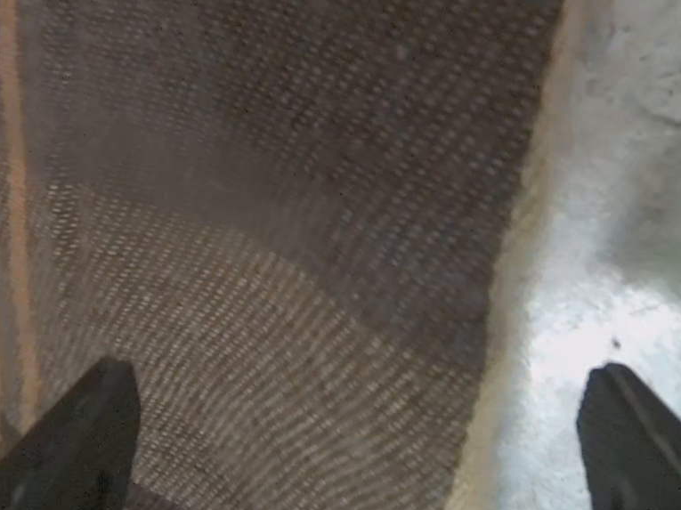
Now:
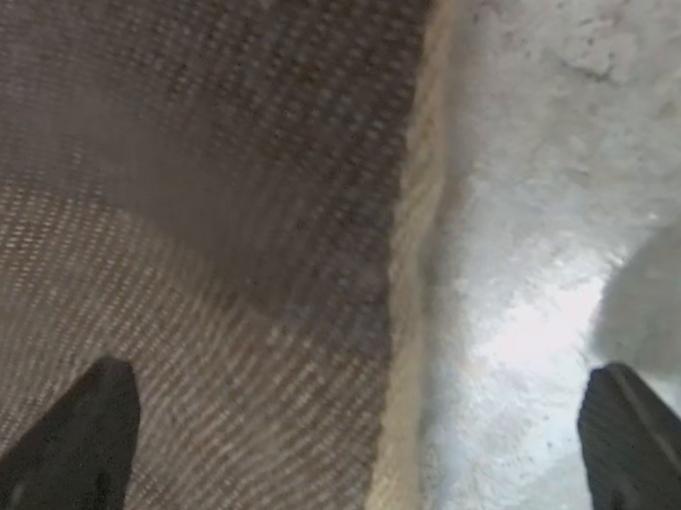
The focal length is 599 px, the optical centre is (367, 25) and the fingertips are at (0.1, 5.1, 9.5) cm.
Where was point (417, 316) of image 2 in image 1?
[504, 334]
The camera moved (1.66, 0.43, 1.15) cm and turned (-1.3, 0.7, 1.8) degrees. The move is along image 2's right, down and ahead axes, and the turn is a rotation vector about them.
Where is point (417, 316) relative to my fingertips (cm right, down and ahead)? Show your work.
Same point in image 1: (504, 334)
Lens distortion: small
With the camera's turn undone = (504, 334) rotated by (1.3, -0.7, -1.8) degrees = (504, 312)
Parallax in x = 504 - 417 = 87 px
Pixels from centre = 504 - 367 = 137 px
Depth = (focal length * move right - pixels from centre * move ahead) / parallax = (599 * 1.66 - 137 * 1.15) / 87 = (994.34 - 157.55) / 87 = 836.79 / 87 = 9.6 cm
Right of the camera ~ 0.8 cm
Down from the camera ~ 4.3 cm
From the fingertips = (right, down, depth) - fingertips = (0.8, 4.3, 9.6) - (0.1, 5.1, 9.5) = (0.7, -0.8, 0.1) cm
Between the fingers? yes
